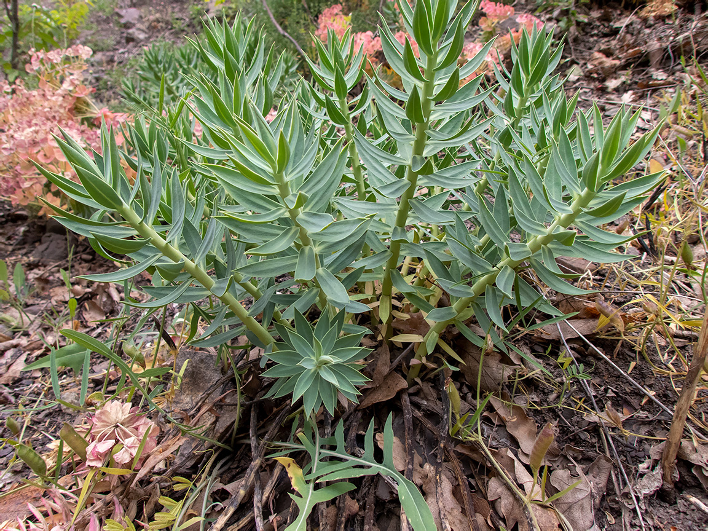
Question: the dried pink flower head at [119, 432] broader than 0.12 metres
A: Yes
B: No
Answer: B

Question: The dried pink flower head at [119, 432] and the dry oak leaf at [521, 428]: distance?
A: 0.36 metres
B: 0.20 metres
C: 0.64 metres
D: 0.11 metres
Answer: A

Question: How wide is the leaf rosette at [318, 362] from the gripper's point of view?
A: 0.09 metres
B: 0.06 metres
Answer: A

